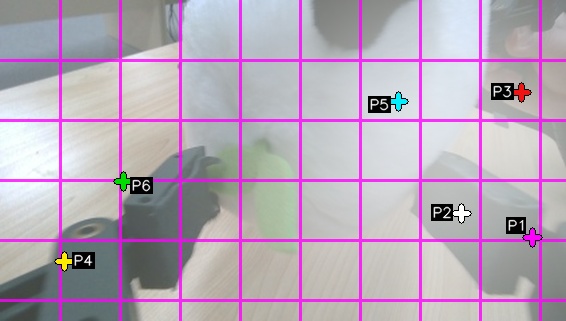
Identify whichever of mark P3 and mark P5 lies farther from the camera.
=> Mark P3 is the more distant one.
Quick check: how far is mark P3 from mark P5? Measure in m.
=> About 0.28m, straight-line.
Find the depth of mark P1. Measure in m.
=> The camera is 0.06m from mark P1.
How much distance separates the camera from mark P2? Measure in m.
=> I'd estimate 0.08m.
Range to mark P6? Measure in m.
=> That's 0.24m.
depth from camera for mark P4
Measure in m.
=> Roughly 0.06m.
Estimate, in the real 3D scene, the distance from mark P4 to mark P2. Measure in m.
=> approx 0.09m
